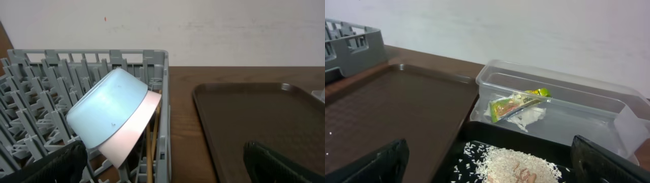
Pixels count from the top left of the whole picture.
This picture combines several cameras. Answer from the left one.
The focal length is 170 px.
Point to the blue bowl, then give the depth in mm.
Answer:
(109,112), 187 mm

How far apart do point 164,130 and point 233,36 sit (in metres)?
0.484

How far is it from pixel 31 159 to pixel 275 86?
1.902 ft

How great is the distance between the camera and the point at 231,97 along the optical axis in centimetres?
42.7

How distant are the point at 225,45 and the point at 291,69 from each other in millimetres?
250

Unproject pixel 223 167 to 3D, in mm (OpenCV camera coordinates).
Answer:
(95, 120, 259)

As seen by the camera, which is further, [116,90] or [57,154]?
[116,90]

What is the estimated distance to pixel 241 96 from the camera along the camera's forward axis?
42.9cm

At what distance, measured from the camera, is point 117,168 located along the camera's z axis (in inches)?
8.00

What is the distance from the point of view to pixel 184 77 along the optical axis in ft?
1.739

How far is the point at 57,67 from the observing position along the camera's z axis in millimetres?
467

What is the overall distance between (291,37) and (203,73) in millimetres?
319

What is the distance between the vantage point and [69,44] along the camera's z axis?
22.51 inches

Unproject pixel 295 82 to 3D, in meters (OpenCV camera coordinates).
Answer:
(0.395, -0.027, 0.491)

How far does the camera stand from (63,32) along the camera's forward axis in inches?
21.75

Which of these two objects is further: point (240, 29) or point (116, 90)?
point (240, 29)

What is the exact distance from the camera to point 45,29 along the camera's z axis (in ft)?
1.793

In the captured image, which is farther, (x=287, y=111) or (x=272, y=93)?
(x=272, y=93)
